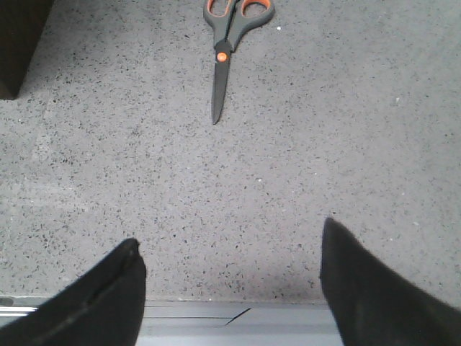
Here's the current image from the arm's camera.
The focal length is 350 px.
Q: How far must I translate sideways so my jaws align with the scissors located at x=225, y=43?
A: left 0.009 metres
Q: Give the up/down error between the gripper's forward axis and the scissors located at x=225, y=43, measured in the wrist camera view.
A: up 0.059 metres
